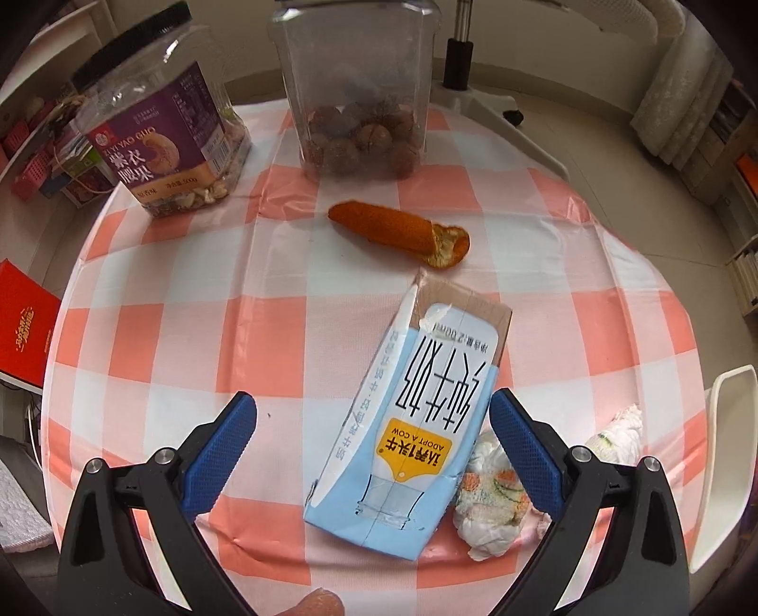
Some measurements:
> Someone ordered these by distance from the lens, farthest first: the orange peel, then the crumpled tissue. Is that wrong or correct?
correct
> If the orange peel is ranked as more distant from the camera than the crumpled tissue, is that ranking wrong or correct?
correct
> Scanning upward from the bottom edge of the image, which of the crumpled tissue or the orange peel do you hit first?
the crumpled tissue
